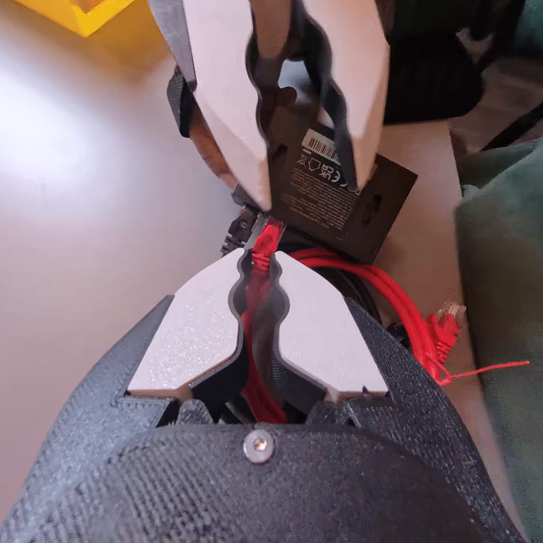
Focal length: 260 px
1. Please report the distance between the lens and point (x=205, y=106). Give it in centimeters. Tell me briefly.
Depth: 10.3 cm.
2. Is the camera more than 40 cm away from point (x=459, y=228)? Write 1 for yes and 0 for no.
0
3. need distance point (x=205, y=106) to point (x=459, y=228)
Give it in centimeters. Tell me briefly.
Roughly 21.8 cm in a straight line.
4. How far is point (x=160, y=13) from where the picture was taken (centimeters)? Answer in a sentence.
The camera is 10.0 cm from point (x=160, y=13).
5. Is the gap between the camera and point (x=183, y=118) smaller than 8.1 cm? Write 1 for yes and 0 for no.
0
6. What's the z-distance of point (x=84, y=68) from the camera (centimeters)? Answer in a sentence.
Its depth is about 19.7 cm.
